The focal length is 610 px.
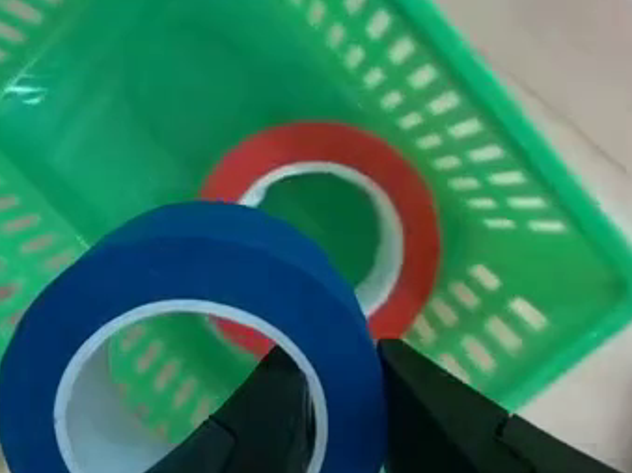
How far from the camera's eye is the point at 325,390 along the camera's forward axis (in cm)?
9.0

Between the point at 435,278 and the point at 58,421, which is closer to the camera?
the point at 58,421

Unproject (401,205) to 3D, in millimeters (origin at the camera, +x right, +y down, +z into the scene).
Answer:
(22, -8, 162)

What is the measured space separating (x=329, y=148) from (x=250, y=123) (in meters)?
0.026

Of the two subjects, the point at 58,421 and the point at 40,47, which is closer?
the point at 58,421

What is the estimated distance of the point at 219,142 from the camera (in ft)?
0.563

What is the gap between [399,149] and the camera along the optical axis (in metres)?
0.165

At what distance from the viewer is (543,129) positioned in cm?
17.4

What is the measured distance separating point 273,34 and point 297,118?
23 mm

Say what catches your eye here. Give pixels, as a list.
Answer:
- blue tape roll (185,356)

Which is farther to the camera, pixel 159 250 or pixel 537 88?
pixel 537 88

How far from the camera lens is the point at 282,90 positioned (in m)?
0.170

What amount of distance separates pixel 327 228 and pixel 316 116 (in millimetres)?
31

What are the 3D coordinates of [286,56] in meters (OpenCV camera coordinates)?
(-0.008, -0.049, 0.168)

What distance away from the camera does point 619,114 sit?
0.177 metres

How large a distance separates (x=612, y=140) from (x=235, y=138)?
0.107 metres

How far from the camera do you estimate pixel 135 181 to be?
0.172 meters

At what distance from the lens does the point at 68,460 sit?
94mm
